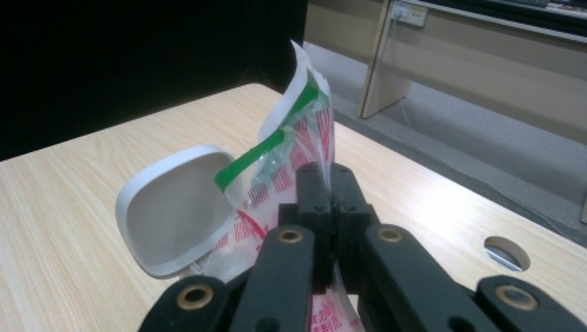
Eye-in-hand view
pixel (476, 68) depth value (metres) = 1.400
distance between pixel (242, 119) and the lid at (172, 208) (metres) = 0.386
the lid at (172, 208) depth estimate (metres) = 0.174
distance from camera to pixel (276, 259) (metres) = 0.062
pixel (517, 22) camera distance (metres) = 1.181
